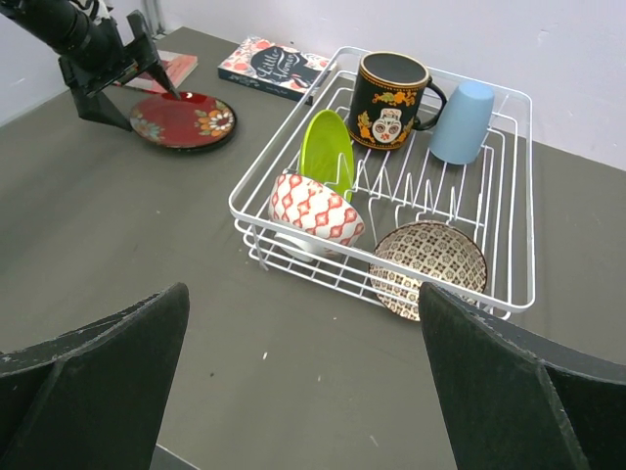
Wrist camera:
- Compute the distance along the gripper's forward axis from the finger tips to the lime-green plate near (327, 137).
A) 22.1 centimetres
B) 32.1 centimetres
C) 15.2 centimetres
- B
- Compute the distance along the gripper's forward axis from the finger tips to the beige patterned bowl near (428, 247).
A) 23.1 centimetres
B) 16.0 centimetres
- B
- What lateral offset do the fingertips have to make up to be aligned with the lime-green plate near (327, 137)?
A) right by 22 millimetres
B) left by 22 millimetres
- A
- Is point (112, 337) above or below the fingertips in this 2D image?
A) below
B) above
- A
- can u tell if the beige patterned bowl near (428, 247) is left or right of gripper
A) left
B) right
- B
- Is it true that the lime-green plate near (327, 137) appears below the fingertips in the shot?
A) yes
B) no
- B
